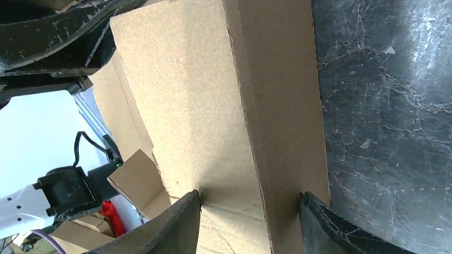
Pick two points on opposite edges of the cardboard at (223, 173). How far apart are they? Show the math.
Actual size ≈ 8.4 cm
Endpoints: (168, 190), (324, 143)
Apparent size = √((324 - 168)² + (190 - 143)²) = 163 px
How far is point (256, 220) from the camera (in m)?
0.13
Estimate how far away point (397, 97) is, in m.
0.13
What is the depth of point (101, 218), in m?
0.92
